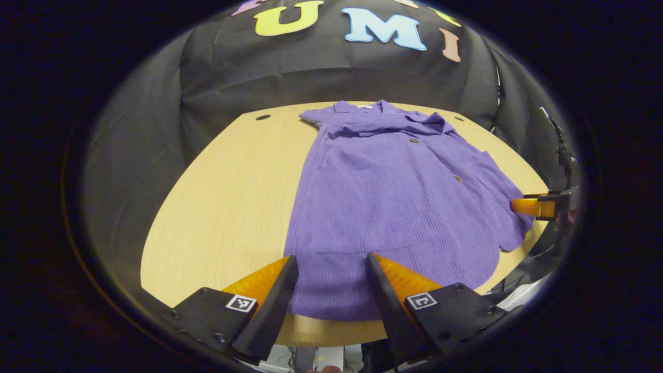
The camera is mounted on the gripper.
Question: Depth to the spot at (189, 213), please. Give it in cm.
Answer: 21.6 cm

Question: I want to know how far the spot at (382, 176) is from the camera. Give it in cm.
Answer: 25.1 cm

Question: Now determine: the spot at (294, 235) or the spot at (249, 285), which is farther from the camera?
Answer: the spot at (294, 235)

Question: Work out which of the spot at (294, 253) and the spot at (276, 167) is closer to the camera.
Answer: the spot at (294, 253)

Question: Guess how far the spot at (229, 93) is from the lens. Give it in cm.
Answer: 58.9 cm

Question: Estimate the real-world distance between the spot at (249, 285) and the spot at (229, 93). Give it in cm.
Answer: 93.8 cm

